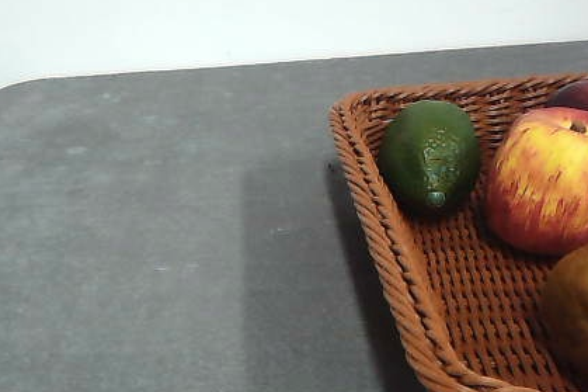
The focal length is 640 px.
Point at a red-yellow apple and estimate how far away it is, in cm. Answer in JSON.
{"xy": [566, 177], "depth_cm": 29.5}
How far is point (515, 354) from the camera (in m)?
0.278
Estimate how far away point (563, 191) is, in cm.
29.7
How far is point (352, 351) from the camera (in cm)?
30.3
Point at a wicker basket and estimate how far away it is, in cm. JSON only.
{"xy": [462, 292], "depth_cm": 31.6}
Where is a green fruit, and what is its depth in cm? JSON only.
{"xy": [428, 159], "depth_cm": 34.7}
